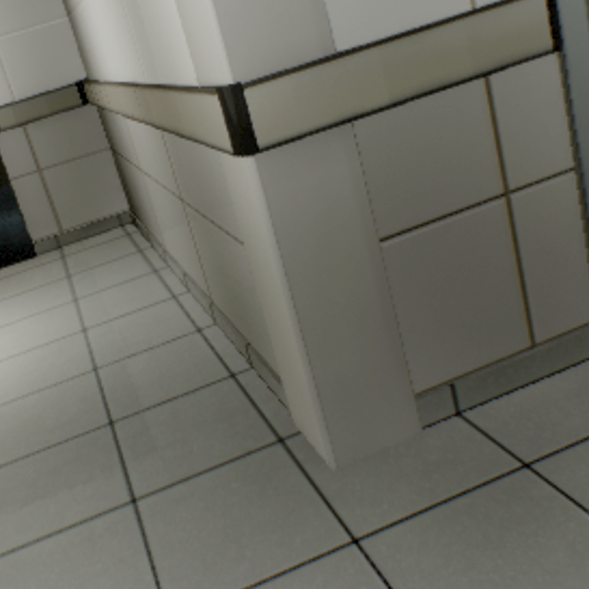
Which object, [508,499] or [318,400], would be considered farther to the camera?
[318,400]

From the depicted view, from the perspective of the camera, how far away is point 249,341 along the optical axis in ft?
8.94

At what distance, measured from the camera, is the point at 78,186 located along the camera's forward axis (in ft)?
16.3

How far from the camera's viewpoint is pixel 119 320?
3.50 meters

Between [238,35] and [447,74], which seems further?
[447,74]

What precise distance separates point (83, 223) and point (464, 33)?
3813 millimetres

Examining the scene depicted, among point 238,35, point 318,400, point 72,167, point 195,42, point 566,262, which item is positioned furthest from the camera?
point 72,167

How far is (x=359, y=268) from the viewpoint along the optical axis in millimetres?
1972

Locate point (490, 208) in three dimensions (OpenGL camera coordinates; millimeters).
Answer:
(544, 266, -2113)

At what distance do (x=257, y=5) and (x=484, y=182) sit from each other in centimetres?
85

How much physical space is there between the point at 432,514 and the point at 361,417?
1.06 feet

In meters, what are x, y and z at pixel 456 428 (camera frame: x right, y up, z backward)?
(0.45, -0.37, -2.21)

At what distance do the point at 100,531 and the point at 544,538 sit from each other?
118 centimetres

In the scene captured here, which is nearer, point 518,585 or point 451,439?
point 518,585

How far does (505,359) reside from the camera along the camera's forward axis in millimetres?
2298

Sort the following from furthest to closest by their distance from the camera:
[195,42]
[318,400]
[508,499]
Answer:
[318,400]
[508,499]
[195,42]

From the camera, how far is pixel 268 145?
1.74m

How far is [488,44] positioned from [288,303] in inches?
34.3

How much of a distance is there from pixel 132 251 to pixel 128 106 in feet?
5.17

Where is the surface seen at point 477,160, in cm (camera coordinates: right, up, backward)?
(50, 39, -205)

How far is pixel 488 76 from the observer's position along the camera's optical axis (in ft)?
6.50

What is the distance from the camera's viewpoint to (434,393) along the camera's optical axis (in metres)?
2.21

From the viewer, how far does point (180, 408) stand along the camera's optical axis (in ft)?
8.56
